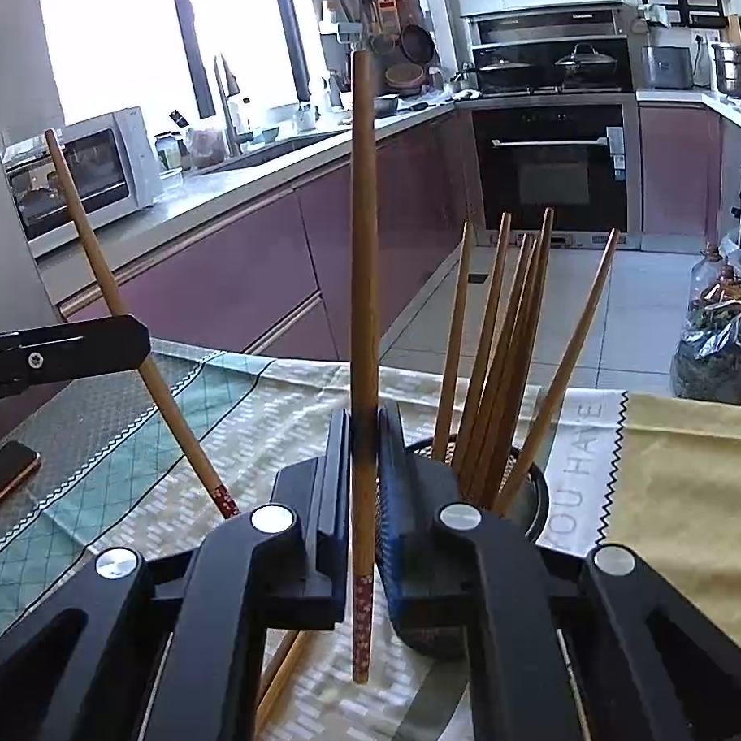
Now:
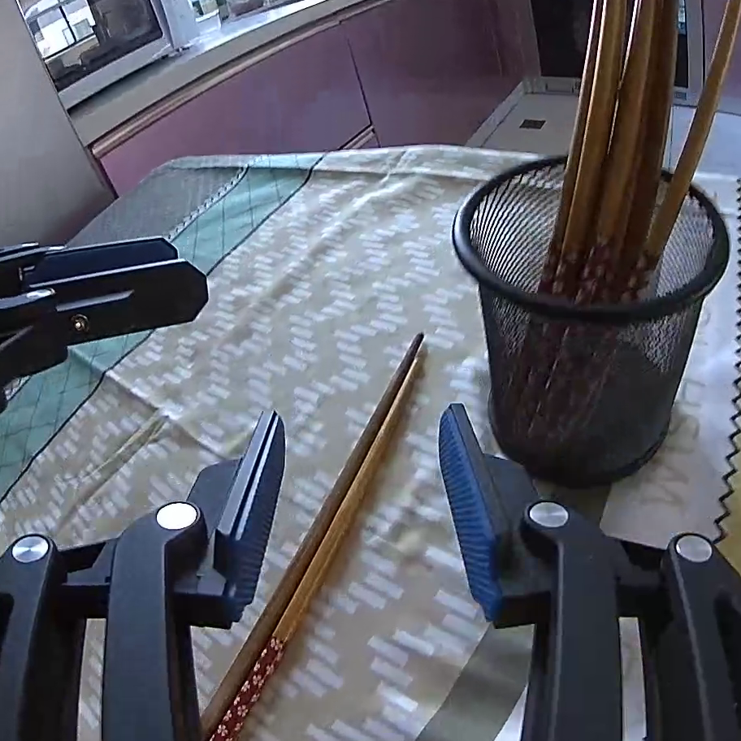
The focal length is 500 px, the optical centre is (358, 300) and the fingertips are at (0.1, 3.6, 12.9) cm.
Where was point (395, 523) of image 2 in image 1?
[318, 682]
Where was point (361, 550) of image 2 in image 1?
[294, 700]
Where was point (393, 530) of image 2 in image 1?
[317, 687]
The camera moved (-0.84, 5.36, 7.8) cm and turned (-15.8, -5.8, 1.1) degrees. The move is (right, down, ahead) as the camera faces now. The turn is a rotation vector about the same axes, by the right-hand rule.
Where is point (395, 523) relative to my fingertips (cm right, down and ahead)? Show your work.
Same point in image 1: (318, 682)
Lens distortion: too large to triangulate
Estimated depth ≈ 18.2 cm
Right of the camera ≈ 1.5 cm
Down from the camera ≈ 8.8 cm
From the fingertips = (right, down, depth) - fingertips = (1.5, 8.8, 18.2) - (0.1, 3.6, 12.9) = (1.4, 5.2, 5.3) cm
Would the fingertips close on that exact spot? no
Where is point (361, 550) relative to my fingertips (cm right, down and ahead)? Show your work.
Same point in image 1: (294, 700)
Lens distortion: too large to triangulate
Estimated depth ≈ 17.6 cm
Right of the camera ≈ 0.1 cm
Down from the camera ≈ 9.7 cm
From the fingertips = (right, down, depth) - fingertips = (0.1, 9.7, 17.6) - (0.1, 3.6, 12.9) = (0.0, 6.1, 4.7) cm
Would the fingertips close on that exact spot? no
